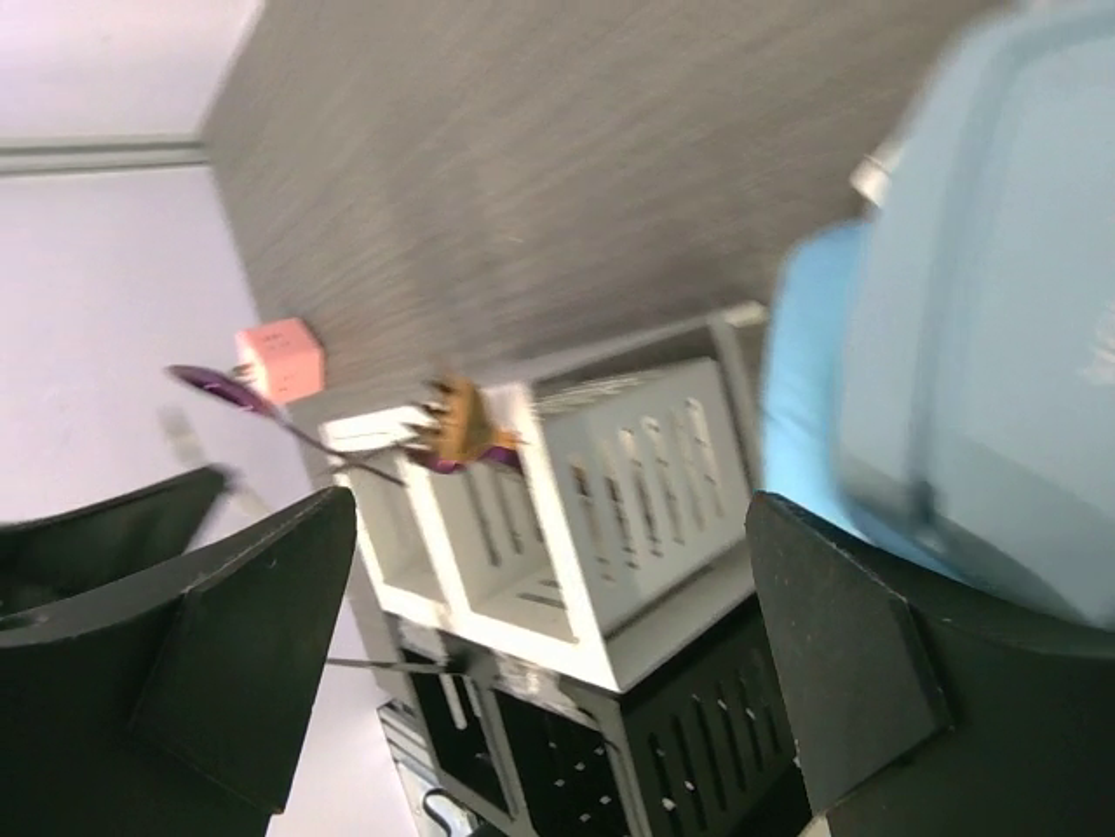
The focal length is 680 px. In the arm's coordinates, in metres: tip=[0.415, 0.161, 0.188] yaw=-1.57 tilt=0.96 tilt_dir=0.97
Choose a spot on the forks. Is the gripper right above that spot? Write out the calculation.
Forks: at (457, 424)
Where the gripper would land: (783, 404)
Gap right in the image: about -0.050 m
Gap up in the image: about -0.001 m
Image right, in the arm's axes = (cos(yaw), sin(yaw)) = (cos(-1.57), sin(-1.57)) = (0.001, -1.000)
Image up, in the arm's axes = (-sin(yaw), cos(yaw)) = (1.000, 0.001)
Move = gap right * image right + gap up * image up = -0.050 * (0.001, -1.000) + (-0.001) * (1.000, 0.001) = (-0.001, 0.050) m
New position = tip + move = (0.415, 0.161) + (-0.001, 0.050) = (0.414, 0.211) m
Distance to move = sqrt((-0.001)^2 + 0.050^2) = 0.050 m
Lined up (within 0.02 m)? 0.050 >= 0.02, so no
